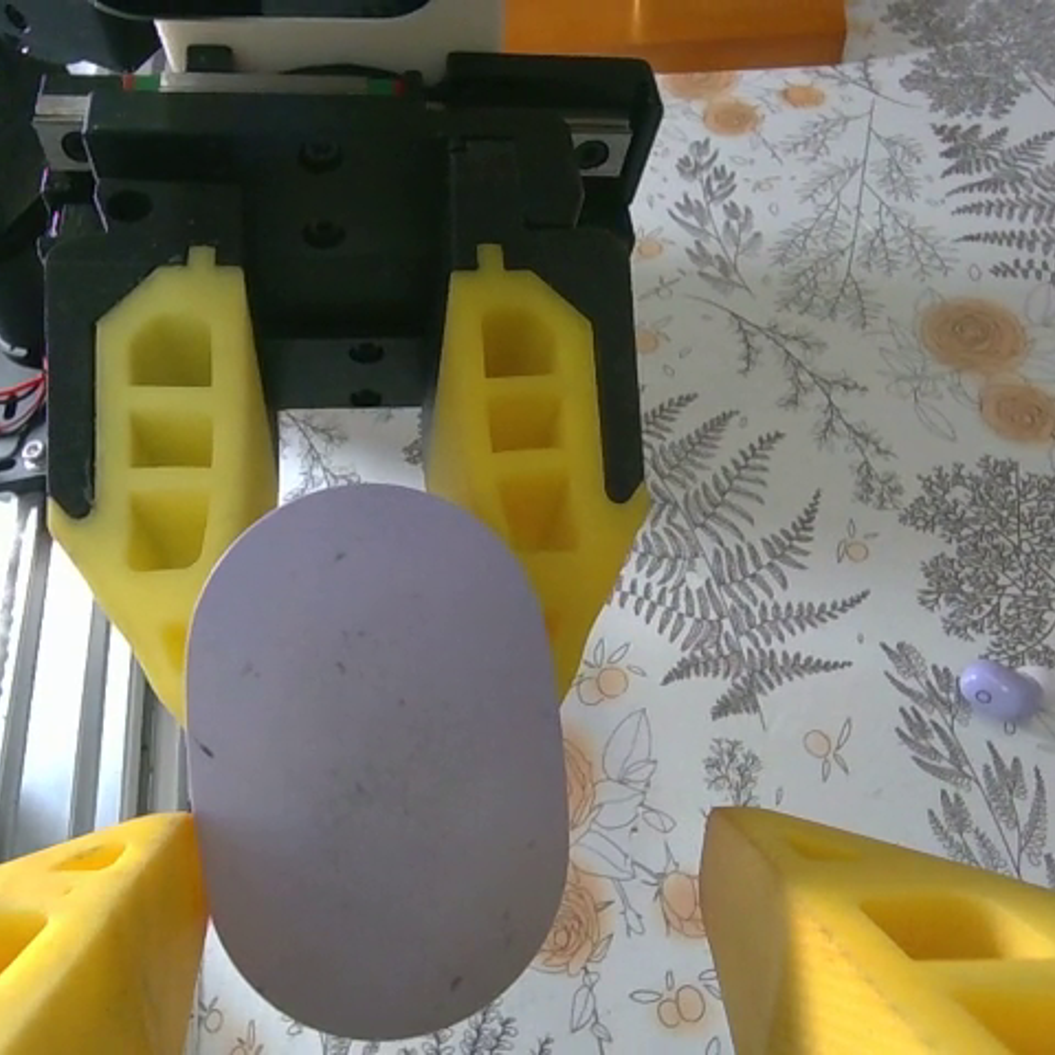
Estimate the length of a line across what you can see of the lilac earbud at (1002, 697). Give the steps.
Actual size ≈ 1.6 cm
Opposite edges: (999, 718), (1007, 666)
Size in pixels = √((1007 - 999)² + (718 - 666)²) = 53 px
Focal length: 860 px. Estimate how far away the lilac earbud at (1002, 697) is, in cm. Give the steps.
Depth = focal length · actual size / size in pixels = 860 · 1.6 / 53 = 26.0 cm
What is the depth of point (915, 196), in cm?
39.0
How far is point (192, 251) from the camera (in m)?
0.12
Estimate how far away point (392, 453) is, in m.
0.36
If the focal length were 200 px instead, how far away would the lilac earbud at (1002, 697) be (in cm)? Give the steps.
Depth = focal length · actual size / size in pixels = 200 · 1.6 / 53 = 6.0 cm
